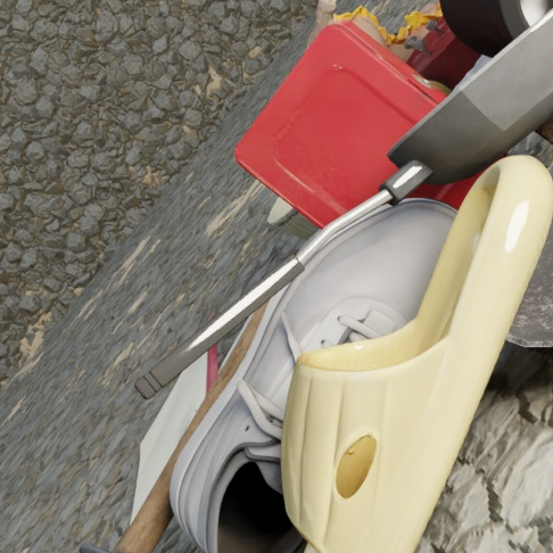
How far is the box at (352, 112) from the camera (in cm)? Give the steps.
Opposite edges: (397, 56), (284, 202)
True size ≈ 12.9 cm
Size in the image = sqrt((397 - 284)^2 + (202 - 56)^2) = 185 px
Focal length ≈ 1040 px
Depth = focal length * true size / size in the image = 1040 * 12.9 / 185 = 72.5 cm
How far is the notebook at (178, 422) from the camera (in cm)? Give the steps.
Opposite edges: (218, 347), (133, 495)
True size ≈ 15.3 cm
Size in the image = sqrt((218 - 133)^2 + (495 - 347)^2) = 171 px
Depth = focal length * true size / size in the image = 1040 * 15.3 / 171 = 93.1 cm
